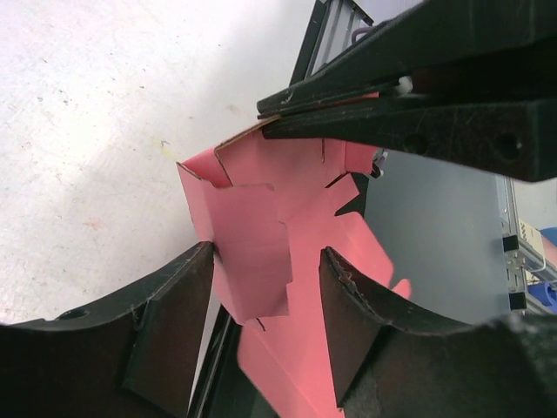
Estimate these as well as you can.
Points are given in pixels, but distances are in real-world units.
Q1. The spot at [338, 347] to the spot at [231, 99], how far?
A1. 34.5 centimeters

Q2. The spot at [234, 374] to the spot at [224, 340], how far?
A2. 2.9 centimeters

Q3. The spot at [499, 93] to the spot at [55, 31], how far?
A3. 35.5 centimeters

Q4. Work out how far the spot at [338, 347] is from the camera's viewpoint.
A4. 9.9 centimeters

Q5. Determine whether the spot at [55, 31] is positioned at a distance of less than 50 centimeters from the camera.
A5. yes

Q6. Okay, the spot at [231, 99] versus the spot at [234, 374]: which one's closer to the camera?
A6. the spot at [234, 374]

